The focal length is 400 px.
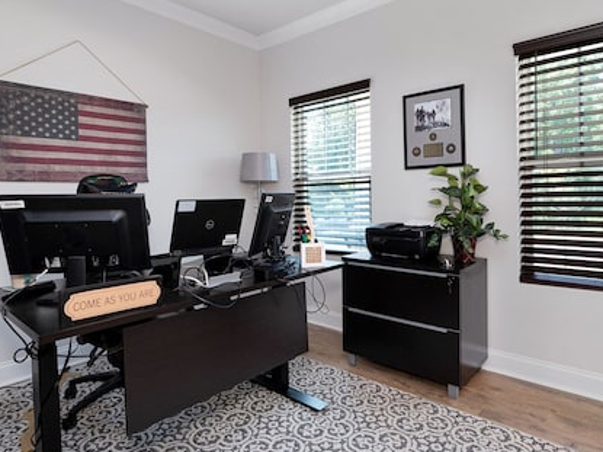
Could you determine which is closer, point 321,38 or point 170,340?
point 170,340

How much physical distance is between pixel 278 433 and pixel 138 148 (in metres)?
2.36

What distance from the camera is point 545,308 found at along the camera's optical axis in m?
2.51

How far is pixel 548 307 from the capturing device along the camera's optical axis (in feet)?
8.19

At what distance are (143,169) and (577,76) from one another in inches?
123

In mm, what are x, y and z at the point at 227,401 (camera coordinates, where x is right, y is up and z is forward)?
(-441, -1039, 2441)

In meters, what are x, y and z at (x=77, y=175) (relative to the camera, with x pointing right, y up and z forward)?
(-1.64, 0.38, 2.91)

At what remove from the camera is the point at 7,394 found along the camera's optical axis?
2.56 m

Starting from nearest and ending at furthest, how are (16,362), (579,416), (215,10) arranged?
(579,416) → (16,362) → (215,10)

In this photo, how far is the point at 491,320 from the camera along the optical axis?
274 cm

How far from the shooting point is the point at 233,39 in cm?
384

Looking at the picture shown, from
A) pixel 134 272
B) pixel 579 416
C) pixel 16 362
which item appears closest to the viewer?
pixel 134 272

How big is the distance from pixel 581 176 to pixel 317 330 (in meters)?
2.39

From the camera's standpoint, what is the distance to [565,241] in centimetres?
242

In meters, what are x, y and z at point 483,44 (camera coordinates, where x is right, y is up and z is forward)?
(1.24, 1.25, 2.62)

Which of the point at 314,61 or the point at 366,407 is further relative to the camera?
the point at 314,61

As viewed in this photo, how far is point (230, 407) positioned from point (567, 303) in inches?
83.3

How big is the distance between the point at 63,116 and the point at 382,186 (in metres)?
2.46

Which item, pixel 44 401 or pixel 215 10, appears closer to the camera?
pixel 44 401

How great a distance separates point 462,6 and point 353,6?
0.94 metres

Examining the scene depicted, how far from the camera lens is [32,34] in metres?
2.65

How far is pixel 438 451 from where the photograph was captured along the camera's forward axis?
1932 millimetres

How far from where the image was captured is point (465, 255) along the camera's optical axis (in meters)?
2.60
